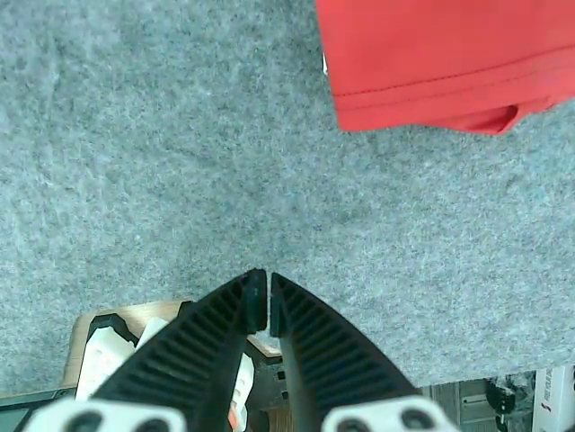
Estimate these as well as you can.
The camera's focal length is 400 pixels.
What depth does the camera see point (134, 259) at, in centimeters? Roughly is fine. 23
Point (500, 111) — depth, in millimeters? 165
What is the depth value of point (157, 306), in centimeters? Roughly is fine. 25
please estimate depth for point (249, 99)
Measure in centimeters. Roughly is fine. 20
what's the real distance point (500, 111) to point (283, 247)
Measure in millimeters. 128
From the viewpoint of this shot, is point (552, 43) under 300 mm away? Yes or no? yes
